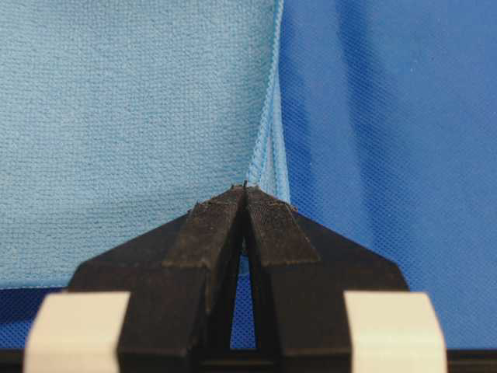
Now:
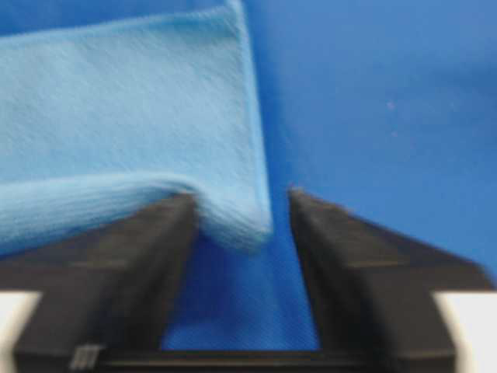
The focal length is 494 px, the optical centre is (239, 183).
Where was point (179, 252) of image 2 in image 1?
on the gripper
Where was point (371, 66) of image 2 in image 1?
out of view
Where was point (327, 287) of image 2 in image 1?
on the gripper
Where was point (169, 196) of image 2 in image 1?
moved
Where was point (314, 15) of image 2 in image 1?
out of view
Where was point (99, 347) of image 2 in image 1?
on the gripper
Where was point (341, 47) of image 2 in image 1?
out of view
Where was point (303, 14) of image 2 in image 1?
out of view
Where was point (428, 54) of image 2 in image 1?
out of view
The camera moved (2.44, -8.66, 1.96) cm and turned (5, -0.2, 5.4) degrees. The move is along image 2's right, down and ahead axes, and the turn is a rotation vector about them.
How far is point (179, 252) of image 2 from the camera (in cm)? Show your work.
In image 1: it moves with the camera, so can't triangulate
Depth by eye ≈ 14.1 cm
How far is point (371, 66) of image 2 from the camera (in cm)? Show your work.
In image 1: out of view, so can't triangulate
Depth by eye ≈ 22.2 cm
